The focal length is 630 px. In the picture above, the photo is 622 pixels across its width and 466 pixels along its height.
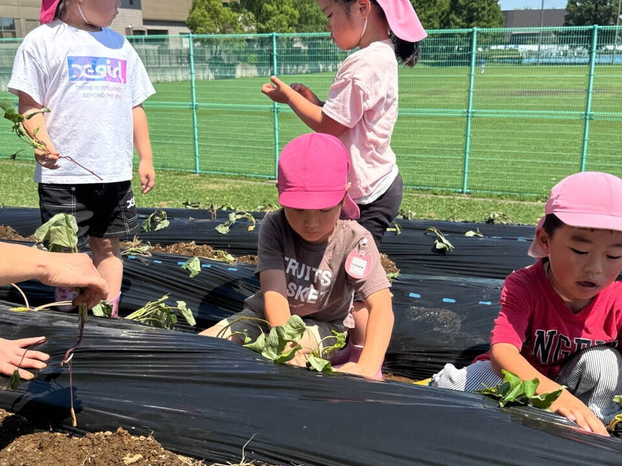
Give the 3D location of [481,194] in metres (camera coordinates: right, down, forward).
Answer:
(2.23, -0.51, 8.34)

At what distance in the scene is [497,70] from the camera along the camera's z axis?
10.2 metres

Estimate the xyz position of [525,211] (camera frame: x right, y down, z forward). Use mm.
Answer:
(2337, -232, 6927)

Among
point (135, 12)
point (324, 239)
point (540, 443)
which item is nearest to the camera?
point (540, 443)

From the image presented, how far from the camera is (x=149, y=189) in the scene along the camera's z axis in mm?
3318

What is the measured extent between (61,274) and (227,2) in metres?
57.4

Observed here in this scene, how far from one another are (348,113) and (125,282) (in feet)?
4.83

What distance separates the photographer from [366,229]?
2.66 metres

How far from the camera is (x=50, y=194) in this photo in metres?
2.96

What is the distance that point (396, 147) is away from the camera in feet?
40.1

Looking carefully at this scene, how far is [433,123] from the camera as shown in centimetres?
1573

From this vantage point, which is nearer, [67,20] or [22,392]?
[22,392]

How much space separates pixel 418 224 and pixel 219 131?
32.6ft

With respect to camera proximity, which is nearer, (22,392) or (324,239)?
(22,392)

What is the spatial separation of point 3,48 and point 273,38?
6.96m

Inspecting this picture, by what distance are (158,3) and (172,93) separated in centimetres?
3887

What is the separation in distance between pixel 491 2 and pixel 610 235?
49568 mm

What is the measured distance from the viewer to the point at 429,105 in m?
14.2

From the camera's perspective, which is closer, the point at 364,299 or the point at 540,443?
the point at 540,443

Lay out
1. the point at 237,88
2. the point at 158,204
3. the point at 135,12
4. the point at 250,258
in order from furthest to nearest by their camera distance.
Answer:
the point at 135,12
the point at 237,88
the point at 158,204
the point at 250,258

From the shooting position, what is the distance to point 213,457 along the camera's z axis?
1601 millimetres

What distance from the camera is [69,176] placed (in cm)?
296

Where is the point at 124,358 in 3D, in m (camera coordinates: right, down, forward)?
(-0.57, 0.38, 1.92)
